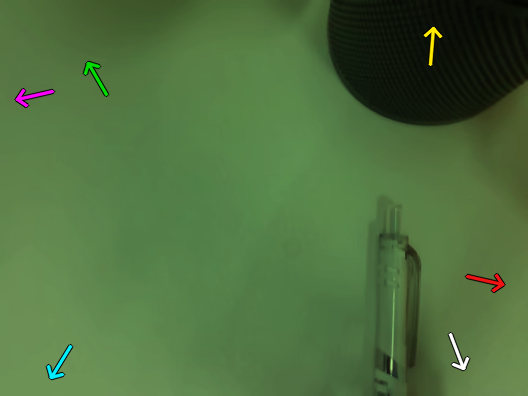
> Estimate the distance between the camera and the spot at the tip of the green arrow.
20.7cm
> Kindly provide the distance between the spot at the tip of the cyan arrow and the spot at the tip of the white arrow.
15.7cm
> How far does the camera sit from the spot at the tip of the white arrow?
18.7cm
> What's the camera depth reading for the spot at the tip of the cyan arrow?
19.6cm
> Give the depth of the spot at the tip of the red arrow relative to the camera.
18.9cm
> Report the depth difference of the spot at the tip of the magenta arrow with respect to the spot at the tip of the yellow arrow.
8.7cm
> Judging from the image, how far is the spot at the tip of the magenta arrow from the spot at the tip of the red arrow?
20.5cm
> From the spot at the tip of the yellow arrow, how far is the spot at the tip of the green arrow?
14.4cm
